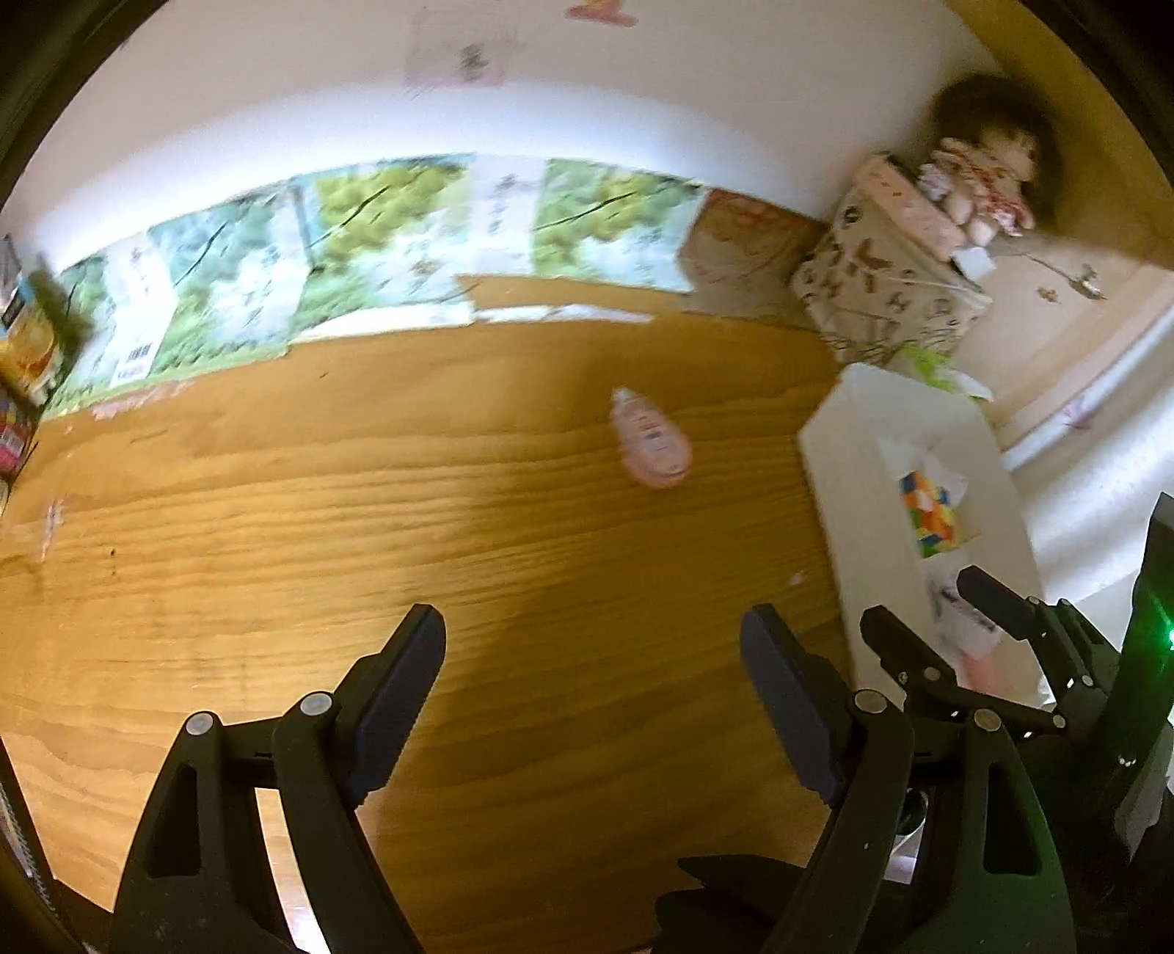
### Which border of the frame, left or right, lies nearest the cube at pixel 931,514?
Right

### If I drag the small pink bottle at pixel 651,439 straight away from the cube at pixel 931,514, which way does it move in the image, right or left?
Left

